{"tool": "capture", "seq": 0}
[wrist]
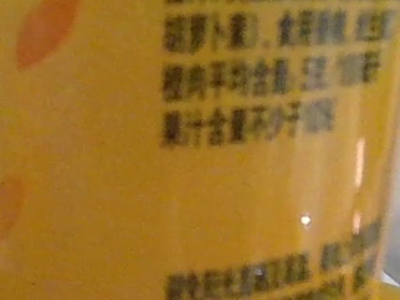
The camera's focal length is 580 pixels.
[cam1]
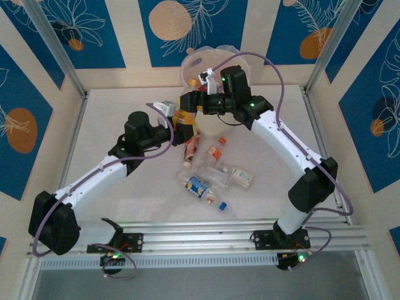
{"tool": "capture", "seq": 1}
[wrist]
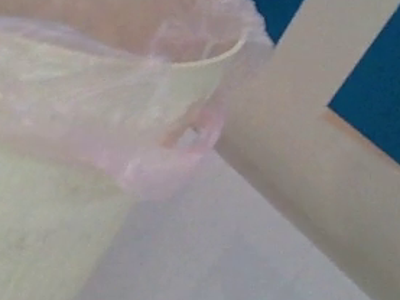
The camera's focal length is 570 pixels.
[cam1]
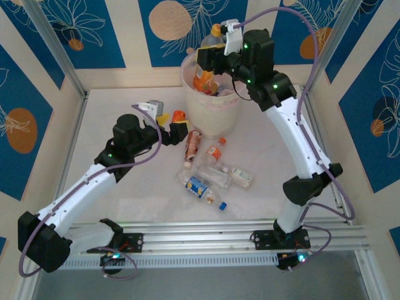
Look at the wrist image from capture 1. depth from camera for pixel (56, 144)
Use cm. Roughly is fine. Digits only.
22

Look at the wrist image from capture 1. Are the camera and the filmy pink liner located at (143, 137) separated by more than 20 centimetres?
yes

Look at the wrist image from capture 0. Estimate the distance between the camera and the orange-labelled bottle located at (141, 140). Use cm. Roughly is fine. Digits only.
5

